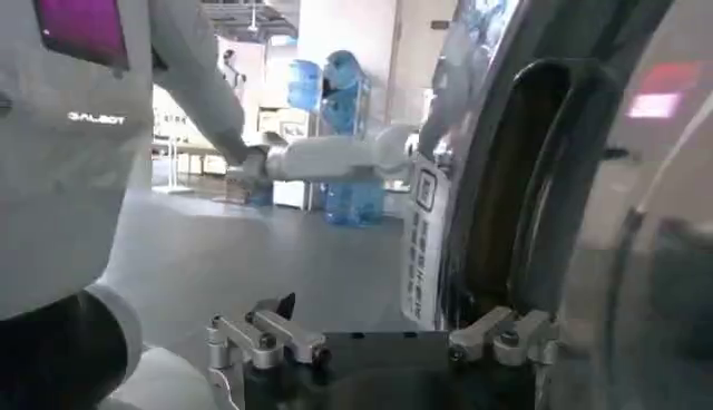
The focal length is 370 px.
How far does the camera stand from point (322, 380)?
12.1 cm

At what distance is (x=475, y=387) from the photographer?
119mm

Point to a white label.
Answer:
(422, 241)

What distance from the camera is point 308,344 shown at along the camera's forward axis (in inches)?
4.80
